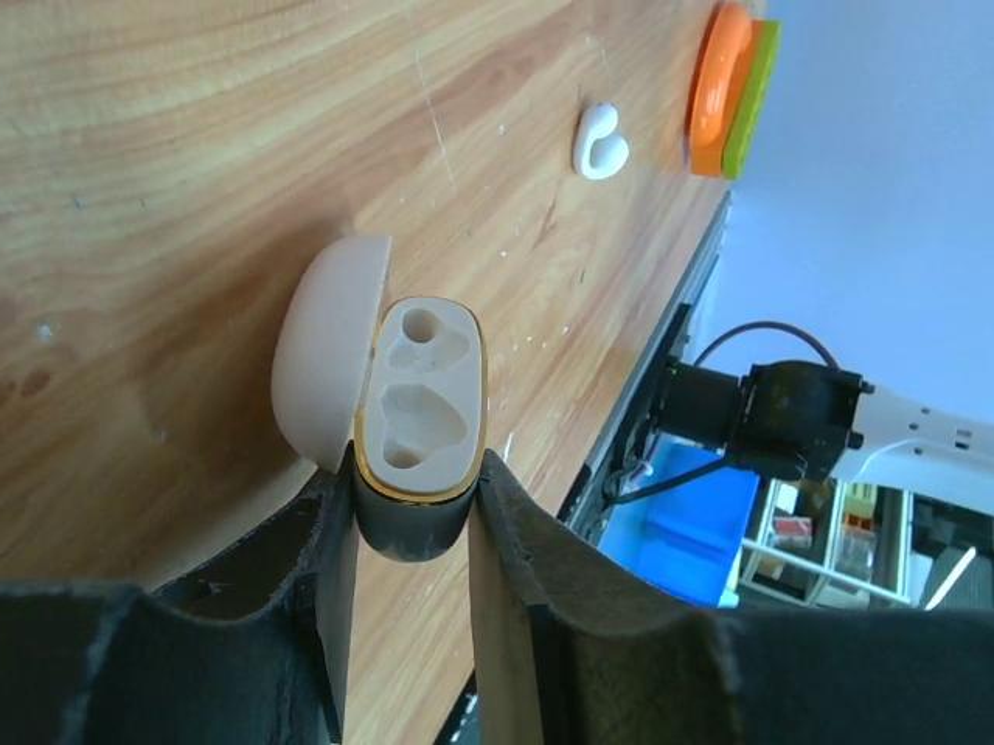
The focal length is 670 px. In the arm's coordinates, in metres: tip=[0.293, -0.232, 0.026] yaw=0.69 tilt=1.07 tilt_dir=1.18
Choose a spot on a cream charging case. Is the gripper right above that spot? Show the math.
Cream charging case: at (379, 381)
Spot straight below the gripper: (340, 430)
Gap right in the image: about -0.023 m (measured in the arm's xy plane; from this camera angle, the point appears right of the landing spot)
Gap up in the image: about 0.030 m
Image right, in the arm's axes = (cos(yaw), sin(yaw)) = (cos(0.69), sin(0.69)) = (0.771, 0.637)
Image up, in the arm's axes = (-sin(yaw), cos(yaw)) = (-0.637, 0.771)
Move = gap right * image right + gap up * image up = -0.023 * (0.771, 0.637) + 0.030 * (-0.637, 0.771) = (-0.037, 0.008) m
New position = tip + move = (0.293, -0.232) + (-0.037, 0.008) = (0.256, -0.224) m
Length of the move = sqrt((-0.037)^2 + 0.008^2) = 0.038 m
Lined up (within 0.02 m)? 0.038 >= 0.02, so no
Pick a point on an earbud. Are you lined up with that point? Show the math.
Earbud: at (600, 146)
Spot straight below the gripper: (340, 430)
Gap right in the image: about 0.151 m
Gap up in the image: about 0.049 m
Image right, in the arm's axes = (cos(yaw), sin(yaw)) = (cos(0.69), sin(0.69)) = (0.771, 0.637)
Image up, in the arm's axes = (-sin(yaw), cos(yaw)) = (-0.637, 0.771)
Move = gap right * image right + gap up * image up = 0.151 * (0.771, 0.637) + 0.049 * (-0.637, 0.771) = (0.085, 0.134) m
New position = tip + move = (0.293, -0.232) + (0.085, 0.134) = (0.378, -0.098) m
Length of the move = sqrt(0.085^2 + 0.134^2) = 0.159 m
Lined up (within 0.02 m)? 0.159 >= 0.02, so no
